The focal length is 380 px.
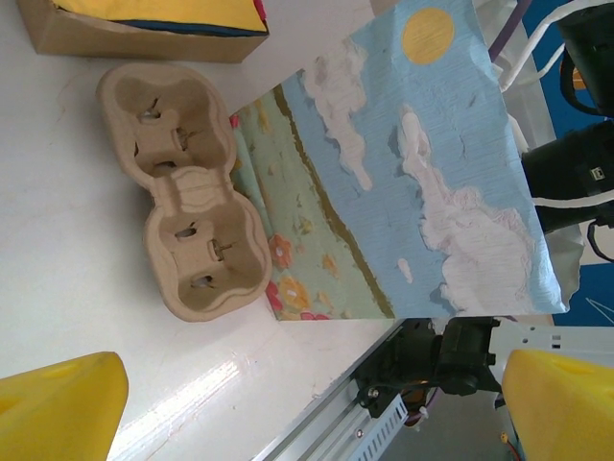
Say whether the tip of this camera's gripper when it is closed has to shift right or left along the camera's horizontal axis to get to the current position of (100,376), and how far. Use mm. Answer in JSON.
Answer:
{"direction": "left", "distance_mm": 48}

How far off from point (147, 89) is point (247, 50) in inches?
5.62

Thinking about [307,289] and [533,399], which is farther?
[307,289]

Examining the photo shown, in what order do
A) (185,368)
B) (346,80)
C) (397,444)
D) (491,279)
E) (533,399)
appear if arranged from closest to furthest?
1. (533,399)
2. (491,279)
3. (346,80)
4. (185,368)
5. (397,444)

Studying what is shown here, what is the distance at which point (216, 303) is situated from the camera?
307 mm

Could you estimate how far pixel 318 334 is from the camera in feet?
1.47

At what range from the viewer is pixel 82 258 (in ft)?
0.94

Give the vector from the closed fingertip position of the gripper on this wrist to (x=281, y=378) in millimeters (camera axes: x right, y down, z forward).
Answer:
(-30, 123, 306)

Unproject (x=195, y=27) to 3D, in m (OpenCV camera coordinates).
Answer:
(-0.099, -0.178, 0.329)

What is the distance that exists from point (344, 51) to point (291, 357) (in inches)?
12.14

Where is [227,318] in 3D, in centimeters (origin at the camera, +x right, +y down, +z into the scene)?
(-7.8, 8.6, 36.7)

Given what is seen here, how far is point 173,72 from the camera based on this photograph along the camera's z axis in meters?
0.31

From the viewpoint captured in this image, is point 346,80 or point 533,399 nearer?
point 533,399

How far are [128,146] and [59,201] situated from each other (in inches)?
2.70

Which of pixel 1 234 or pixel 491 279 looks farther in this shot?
pixel 1 234

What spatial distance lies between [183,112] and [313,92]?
0.14 m

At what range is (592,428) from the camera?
0.07 metres

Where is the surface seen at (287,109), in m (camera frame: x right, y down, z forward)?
(-0.016, -0.094, 0.296)

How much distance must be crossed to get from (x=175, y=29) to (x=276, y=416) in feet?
1.24

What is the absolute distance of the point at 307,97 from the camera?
0.28 m

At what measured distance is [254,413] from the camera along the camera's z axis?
0.37m

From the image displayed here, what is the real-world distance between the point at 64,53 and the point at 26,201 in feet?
0.41

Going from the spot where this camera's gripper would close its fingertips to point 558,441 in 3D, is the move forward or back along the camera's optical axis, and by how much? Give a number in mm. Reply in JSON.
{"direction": "back", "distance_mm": 19}

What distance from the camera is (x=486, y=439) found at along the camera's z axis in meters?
0.70

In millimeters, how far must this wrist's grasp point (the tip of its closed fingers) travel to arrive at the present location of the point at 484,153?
173

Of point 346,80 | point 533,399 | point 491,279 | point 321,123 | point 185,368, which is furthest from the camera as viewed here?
point 185,368

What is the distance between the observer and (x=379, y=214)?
0.866 ft
